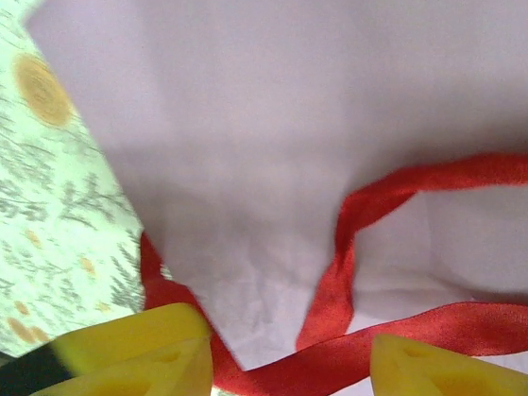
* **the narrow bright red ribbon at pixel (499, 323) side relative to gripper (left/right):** right
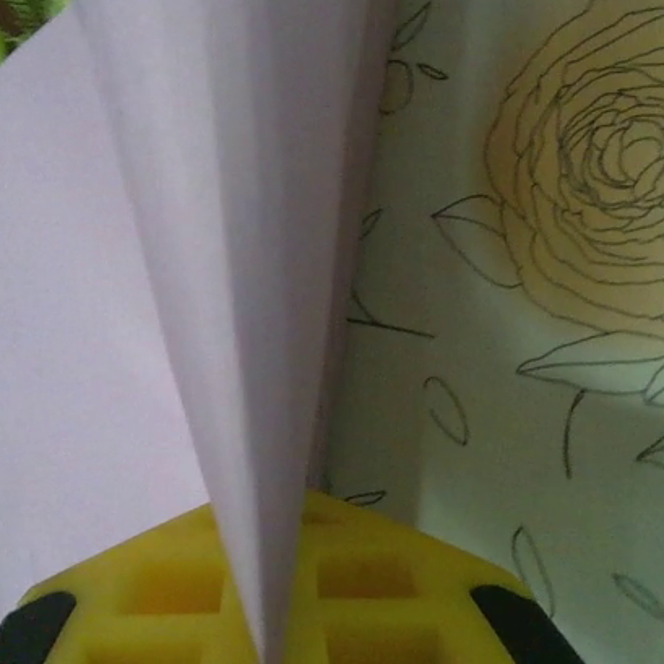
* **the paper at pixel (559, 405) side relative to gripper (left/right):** right
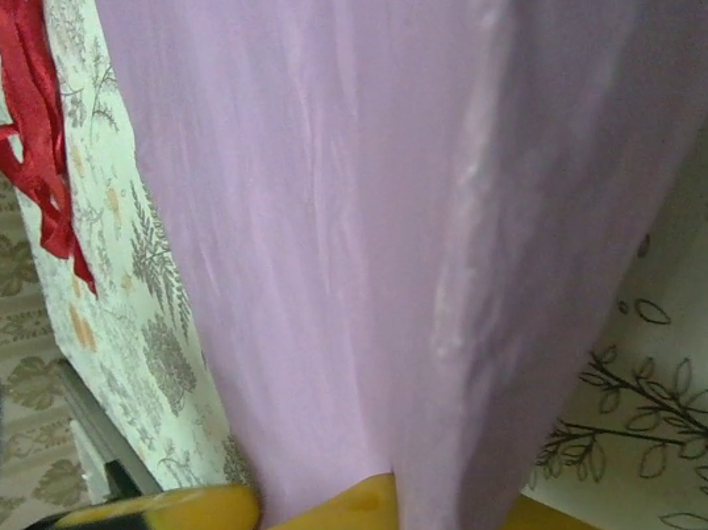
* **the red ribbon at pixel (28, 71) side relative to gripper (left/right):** left
